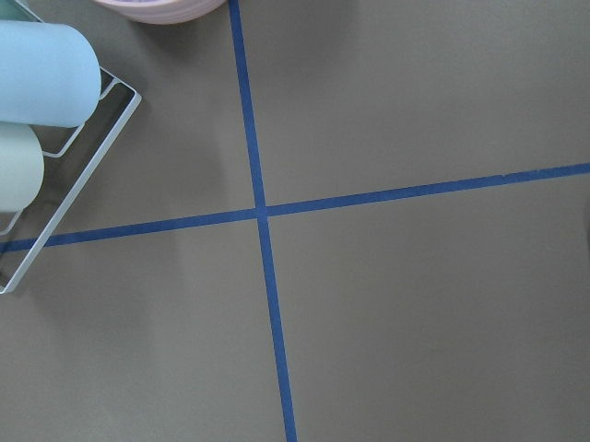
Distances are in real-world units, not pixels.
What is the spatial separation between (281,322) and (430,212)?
0.583 ft

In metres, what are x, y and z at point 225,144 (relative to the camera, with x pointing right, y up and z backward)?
(-0.067, 0.077, -0.413)

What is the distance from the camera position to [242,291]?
41.1cm

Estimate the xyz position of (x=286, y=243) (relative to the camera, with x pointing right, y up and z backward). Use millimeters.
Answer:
(-9, -19, -412)

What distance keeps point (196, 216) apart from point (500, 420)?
1.151 ft

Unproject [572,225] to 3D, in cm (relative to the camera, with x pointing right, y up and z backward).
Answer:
(26.7, -0.2, -41.2)

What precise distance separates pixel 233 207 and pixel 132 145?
11.4cm

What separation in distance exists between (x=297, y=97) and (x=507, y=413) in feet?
1.200

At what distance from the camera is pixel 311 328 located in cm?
41.1

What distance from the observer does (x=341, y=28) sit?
1.361ft

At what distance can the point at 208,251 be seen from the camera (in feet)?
1.351

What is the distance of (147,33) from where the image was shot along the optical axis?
1.360 feet

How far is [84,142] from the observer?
411mm

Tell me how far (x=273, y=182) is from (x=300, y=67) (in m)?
0.114

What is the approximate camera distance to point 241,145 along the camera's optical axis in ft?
1.355

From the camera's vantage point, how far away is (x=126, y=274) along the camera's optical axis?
1.350ft

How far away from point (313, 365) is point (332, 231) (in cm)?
12.9

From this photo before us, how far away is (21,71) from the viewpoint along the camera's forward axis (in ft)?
0.914
